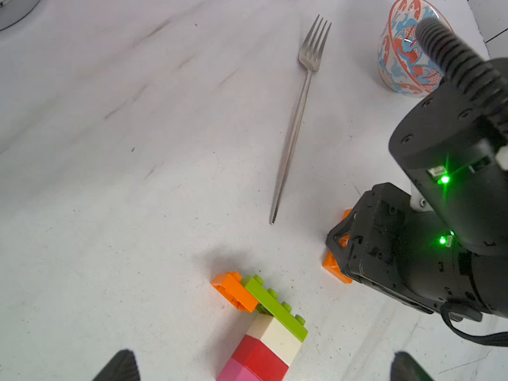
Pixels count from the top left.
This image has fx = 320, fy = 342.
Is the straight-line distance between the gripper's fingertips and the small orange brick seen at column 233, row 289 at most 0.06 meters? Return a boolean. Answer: False
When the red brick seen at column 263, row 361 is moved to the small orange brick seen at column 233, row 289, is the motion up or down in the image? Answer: up
